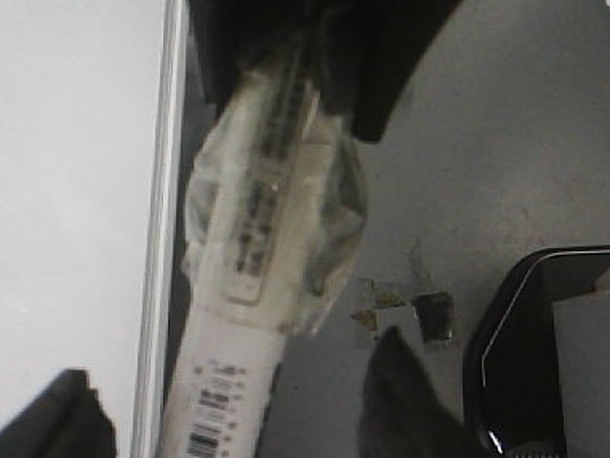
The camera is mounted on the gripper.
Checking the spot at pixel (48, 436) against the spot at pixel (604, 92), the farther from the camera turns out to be the spot at pixel (604, 92).
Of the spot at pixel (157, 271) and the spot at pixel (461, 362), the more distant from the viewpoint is the spot at pixel (461, 362).
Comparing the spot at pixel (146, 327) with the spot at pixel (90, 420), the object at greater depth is the spot at pixel (146, 327).
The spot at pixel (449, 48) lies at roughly 119 cm from the camera.
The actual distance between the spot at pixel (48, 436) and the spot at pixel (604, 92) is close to 116 cm.
